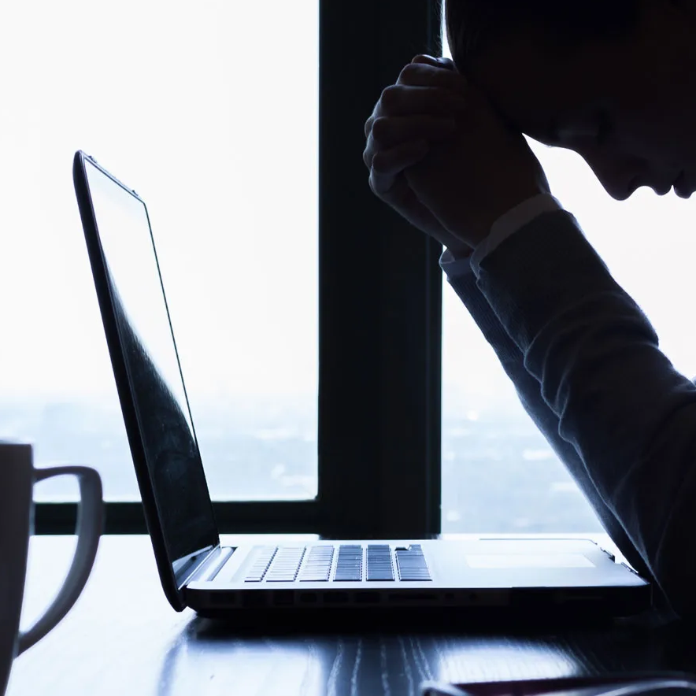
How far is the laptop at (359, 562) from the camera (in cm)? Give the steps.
Endpoints: (73, 165), (649, 603)
Real size ≈ 43.1 cm
Size in pixels = √((649 - 73)² + (603 - 165)²) = 724 px
Focal length ≈ 1290 px
Distance = focal length × real size / size in pixels = 1290 × 43.1 / 724 = 76.8 cm
